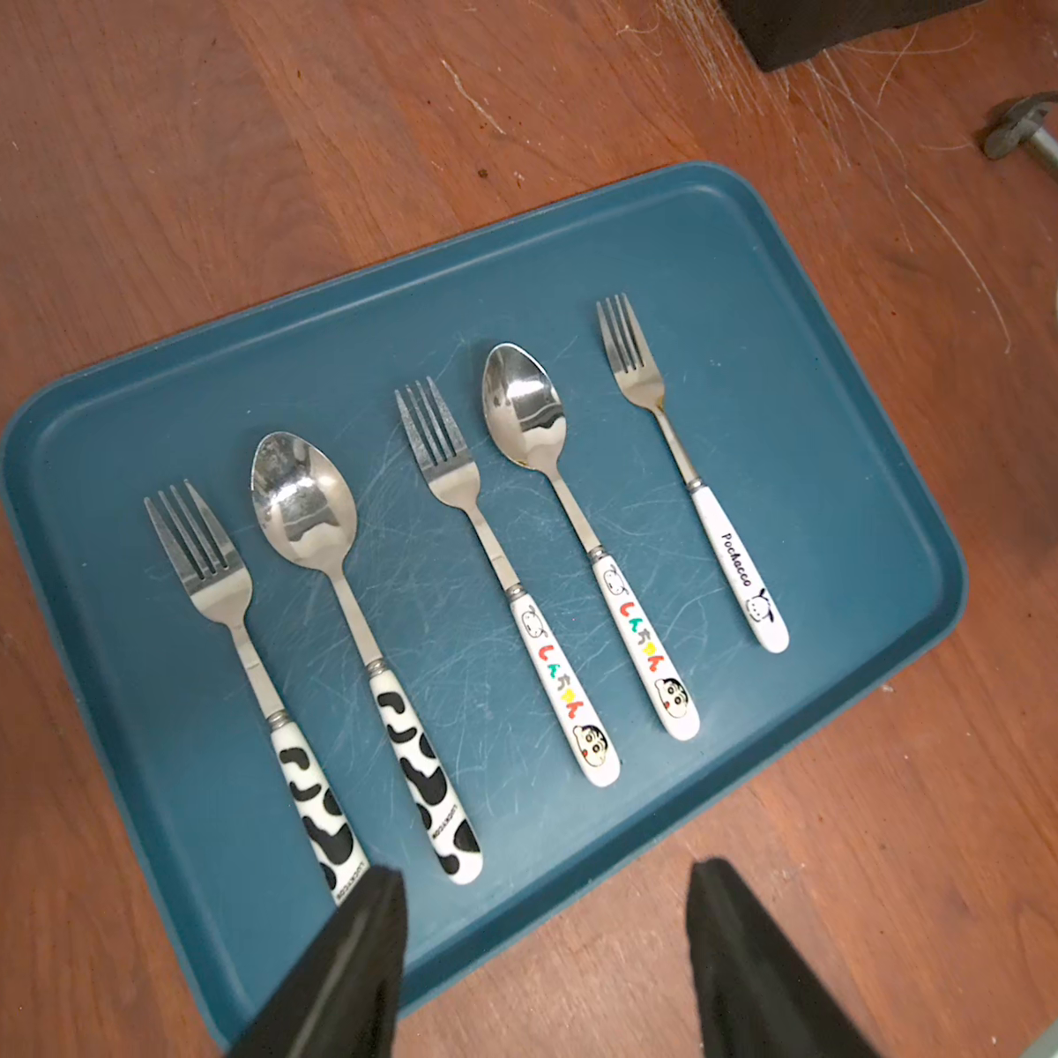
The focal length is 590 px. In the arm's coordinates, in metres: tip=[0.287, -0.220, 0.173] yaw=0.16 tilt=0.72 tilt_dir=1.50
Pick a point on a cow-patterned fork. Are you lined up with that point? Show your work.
Cow-patterned fork: pixel (231, 614)
Where the gripper would land, going straight down: (481, 756)
Gap right in the picture: about -0.101 m
Gap up in the picture: about 0.054 m
Picture right, in the arm's axes = (cos(yaw), sin(yaw)) = (cos(0.16), sin(0.16)) = (0.987, 0.159)
Picture up, in the arm's axes = (-sin(yaw), cos(yaw)) = (-0.159, 0.987)
Move = gap right * picture right + gap up * picture up = -0.101 * (0.987, 0.159) + 0.054 * (-0.159, 0.987) = (-0.108, 0.037) m
Goal = tip + move = (0.287, -0.220) + (-0.108, 0.037) = (0.179, -0.183) m
Distance to move = sqrt((-0.108)^2 + 0.037^2) = 0.114 m
Lined up (within 0.02 m)? 0.114 >= 0.02, so no
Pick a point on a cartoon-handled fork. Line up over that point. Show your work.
Cartoon-handled fork: pixel (505, 586)
Where the gripper would land, going straight down: (481, 756)
Gap right in the picture: about 0.008 m
Gap up in the picture: about 0.066 m
Picture right, in the arm's axes = (cos(yaw), sin(yaw)) = (cos(0.16), sin(0.16)) = (0.987, 0.159)
Picture up, in the arm's axes = (-sin(yaw), cos(yaw)) = (-0.159, 0.987)
Move = gap right * picture right + gap up * picture up = 0.008 * (0.987, 0.159) + 0.066 * (-0.159, 0.987) = (-0.003, 0.066) m
Goal = tip + move = (0.287, -0.220) + (-0.003, 0.066) = (0.284, -0.154) m
Distance to move = sqrt((-0.003)^2 + 0.066^2) = 0.066 m
Lined up already (within 0.02 m)? 0.066 >= 0.02, so no
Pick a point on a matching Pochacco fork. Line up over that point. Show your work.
Matching Pochacco fork: pixel (713, 514)
Where the gripper would land, going straight down: (481, 756)
Gap right in the picture: about 0.105 m
Gap up in the picture: about 0.100 m
Picture right, in the arm's axes = (cos(yaw), sin(yaw)) = (cos(0.16), sin(0.16)) = (0.987, 0.159)
Picture up, in the arm's axes = (-sin(yaw), cos(yaw)) = (-0.159, 0.987)
Move = gap right * picture right + gap up * picture up = 0.105 * (0.987, 0.159) + 0.100 * (-0.159, 0.987) = (0.088, 0.115) m
Goal = tip + move = (0.287, -0.220) + (0.088, 0.115) = (0.375, -0.105) m
Distance to move = sqrt(0.088^2 + 0.115^2) = 0.145 m
Lined up already (within 0.02 m)? 0.145 >= 0.02, so no
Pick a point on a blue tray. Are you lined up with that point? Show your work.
Blue tray: pixel (817, 367)
Where the gripper would land, going straight down: (481, 756)
Gap right in the picture: about 0.174 m
Gap up in the picture: about 0.182 m
Picture right, in the arm's axes = (cos(yaw), sin(yaw)) = (cos(0.16), sin(0.16)) = (0.987, 0.159)
Picture up, in the arm's axes = (-sin(yaw), cos(yaw)) = (-0.159, 0.987)
Move = gap right * picture right + gap up * picture up = 0.174 * (0.987, 0.159) + 0.182 * (-0.159, 0.987) = (0.143, 0.207) m
Goal = tip + move = (0.287, -0.220) + (0.143, 0.207) = (0.430, -0.013) m
Distance to move = sqrt(0.143^2 + 0.207^2) = 0.252 m
Lined up (within 0.02 m)? 0.252 >= 0.02, so no
